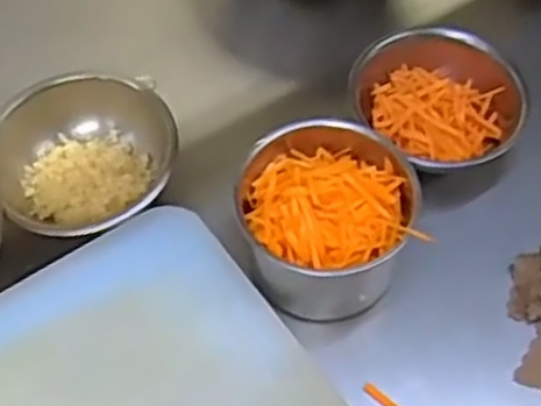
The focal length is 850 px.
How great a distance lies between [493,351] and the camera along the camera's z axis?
66.4cm

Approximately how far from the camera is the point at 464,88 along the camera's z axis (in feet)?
2.524

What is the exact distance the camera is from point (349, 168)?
2.167ft

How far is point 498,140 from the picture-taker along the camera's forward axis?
736mm

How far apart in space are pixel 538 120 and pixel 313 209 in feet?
1.212

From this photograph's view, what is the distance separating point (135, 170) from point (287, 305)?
0.179 m

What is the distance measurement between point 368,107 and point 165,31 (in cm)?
23.0

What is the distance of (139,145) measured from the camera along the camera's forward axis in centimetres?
76.0

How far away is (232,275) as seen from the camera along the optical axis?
652mm

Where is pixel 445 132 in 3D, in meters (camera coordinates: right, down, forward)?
(0.153, -0.062, 0.732)

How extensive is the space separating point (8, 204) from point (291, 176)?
0.233 m

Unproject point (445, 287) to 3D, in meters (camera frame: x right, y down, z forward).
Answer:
(0.147, 0.071, 0.702)

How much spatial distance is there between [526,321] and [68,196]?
393 millimetres

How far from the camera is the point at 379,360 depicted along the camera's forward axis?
66.4 cm

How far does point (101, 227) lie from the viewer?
2.220 ft

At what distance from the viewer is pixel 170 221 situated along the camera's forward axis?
68.0 centimetres

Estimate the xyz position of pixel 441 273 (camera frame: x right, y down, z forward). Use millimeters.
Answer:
(146, 60, 709)
